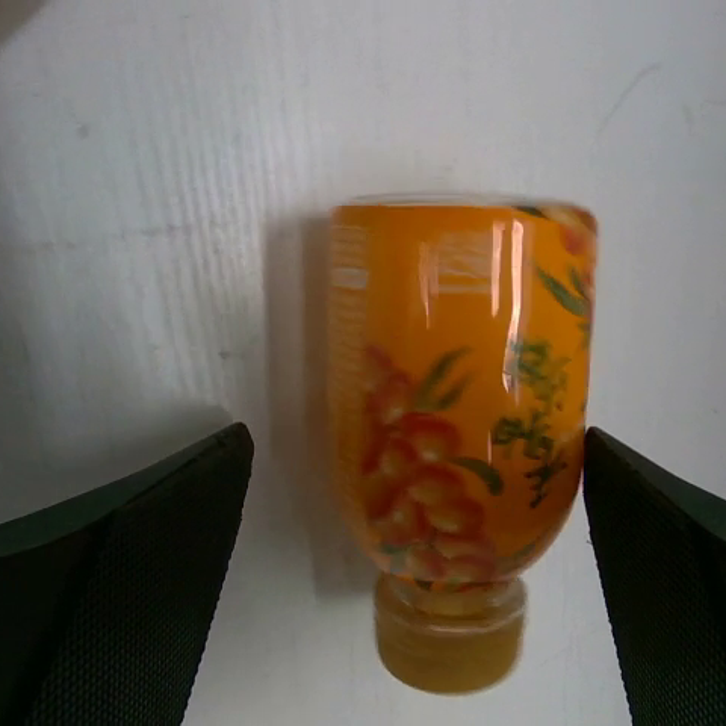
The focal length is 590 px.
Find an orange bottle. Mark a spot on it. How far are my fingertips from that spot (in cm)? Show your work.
Where the fingertips would meet: at (413, 438), depth ≈ 14.9 cm
Orange bottle: at (460, 324), depth ≈ 10.9 cm
Ahead = object depth - fingertip depth = 10.9 - 14.9 = -4.0 cm
Right of the fingertips ≈ 1.0 cm
Down from the fingertips ≈ -2.5 cm
Total distance = √(ahead² + right² + down²) = √((-4.0)² + 1.0² + (-2.5)²) = 4.8 cm
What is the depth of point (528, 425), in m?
0.115
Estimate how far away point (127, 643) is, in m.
0.091
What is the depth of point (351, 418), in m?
0.121
